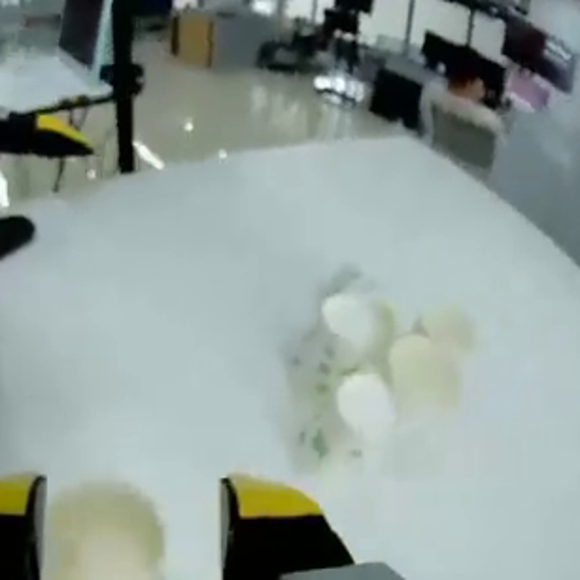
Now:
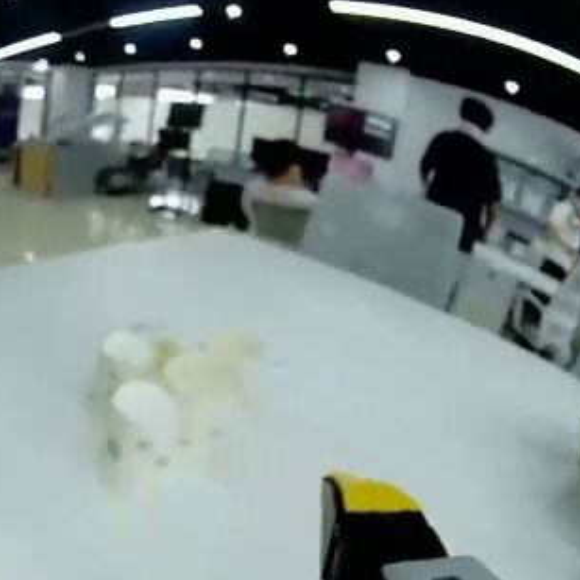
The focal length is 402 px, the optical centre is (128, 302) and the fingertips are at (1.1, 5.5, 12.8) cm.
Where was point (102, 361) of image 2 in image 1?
[319, 331]
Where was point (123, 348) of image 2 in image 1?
[344, 318]
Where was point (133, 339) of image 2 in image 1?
[352, 303]
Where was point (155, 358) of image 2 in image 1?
[377, 337]
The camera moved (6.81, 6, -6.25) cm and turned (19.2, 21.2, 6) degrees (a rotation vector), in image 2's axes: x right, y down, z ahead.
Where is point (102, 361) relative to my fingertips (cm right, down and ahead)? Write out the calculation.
Match in image 1: (319, 331)
Lens distortion: large, but it has little effect on this depth
Without the rotation = (319, 331) rotated by (-19.2, -21.2, -6) degrees = (173, 453)
Disparity in y = 453 - 361 = 92 px
Pixels from centre = 453 - 302 = 151 px
Depth = (focal length * move down - pixels from centre * move ahead) / disparity = (402 * 6 - 151 * (-6.25)) / 92 = (2412 - (-943.75)) / 92 = 3355.75 / 92 = 36.5 cm
Right of the camera = (x - centre x) * depth / focal length = (102 - 128) * 36.5 / 402 = -2.4 cm
Down from the camera = (y - centre y) * depth / focal length = (361 - 302) * 36.5 / 402 = 5.4 cm
Offset = (right, down, depth) - fingertips = (-2.4, 5.4, 36.5) - (1.1, 5.5, 12.8) = (-3.5, -0.1, 23.7) cm
Between the fingers? no
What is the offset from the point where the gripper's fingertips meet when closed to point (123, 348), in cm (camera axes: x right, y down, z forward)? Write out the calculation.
Match in image 1: (344, 318)
Lens distortion: large, but it has little effect on this depth
Without the rotation = (344, 318) rotated by (-19.2, -21.2, -6) degrees = (191, 436)
Disparity in y = 436 - 348 = 88 px
Pixels from centre = 436 - 302 = 134 px
Depth = (focal length * move down - pixels from centre * move ahead) / disparity = (402 * 6 - 134 * (-6.25)) / 88 = (2412 - (-837.5)) / 88 = 3249.5 / 88 = 36.9 cm
Right of the camera = (x - centre x) * depth / focal length = (123 - 128) * 36.9 / 402 = -0.5 cm
Down from the camera = (y - centre y) * depth / focal length = (348 - 302) * 36.9 / 402 = 4.2 cm
Offset = (right, down, depth) - fingertips = (-0.5, 4.2, 36.9) - (1.1, 5.5, 12.8) = (-1.6, -1.3, 24.1) cm
Between the fingers? no
